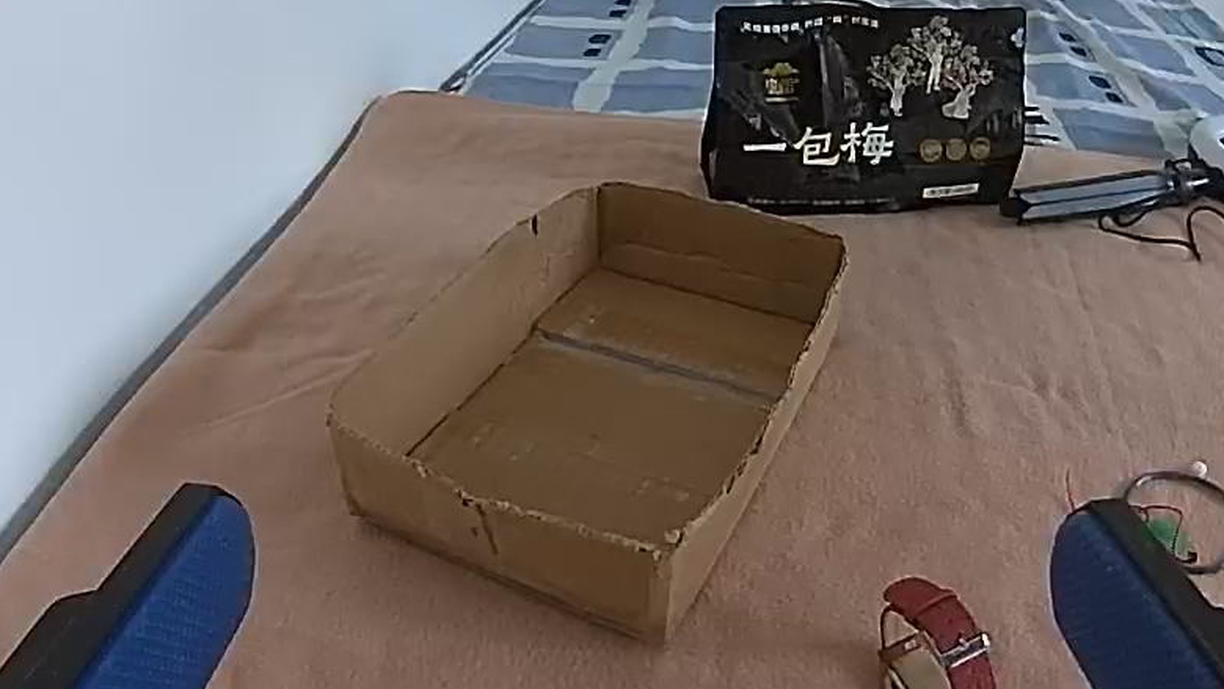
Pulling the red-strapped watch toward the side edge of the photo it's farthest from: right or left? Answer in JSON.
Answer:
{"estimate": "left"}
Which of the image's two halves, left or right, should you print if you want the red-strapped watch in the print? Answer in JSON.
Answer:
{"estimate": "right"}
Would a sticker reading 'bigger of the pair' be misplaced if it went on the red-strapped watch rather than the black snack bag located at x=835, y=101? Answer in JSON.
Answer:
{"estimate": "yes"}
